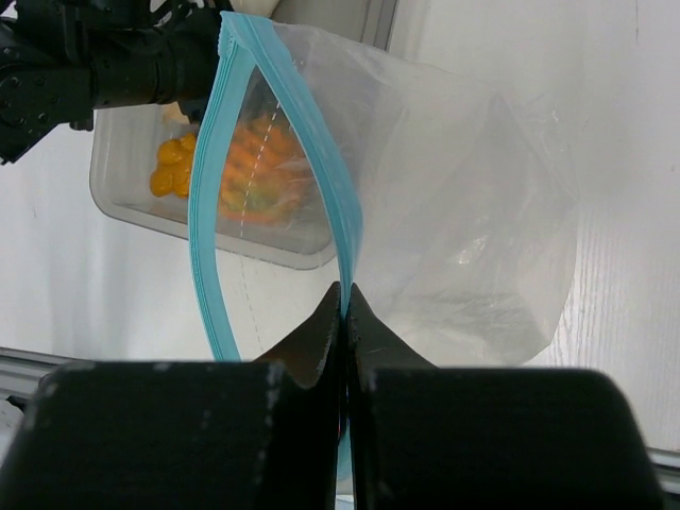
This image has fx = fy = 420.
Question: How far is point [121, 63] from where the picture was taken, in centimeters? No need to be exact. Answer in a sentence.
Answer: Point [121, 63] has a depth from the camera of 30 cm.

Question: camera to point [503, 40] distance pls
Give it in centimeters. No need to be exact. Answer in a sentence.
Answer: Seen from the camera, point [503, 40] lies at a depth of 41 cm.

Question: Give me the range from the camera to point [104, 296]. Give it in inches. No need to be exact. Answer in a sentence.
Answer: Relative to the camera, point [104, 296] sits at a depth of 23 in.

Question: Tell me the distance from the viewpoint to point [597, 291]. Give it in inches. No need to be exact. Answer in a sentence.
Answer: The depth of point [597, 291] is 15 in.

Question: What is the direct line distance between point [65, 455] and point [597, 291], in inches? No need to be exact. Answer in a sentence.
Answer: Point [597, 291] lies at a distance from point [65, 455] of about 18 in.

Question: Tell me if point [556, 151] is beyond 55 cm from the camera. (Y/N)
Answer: N

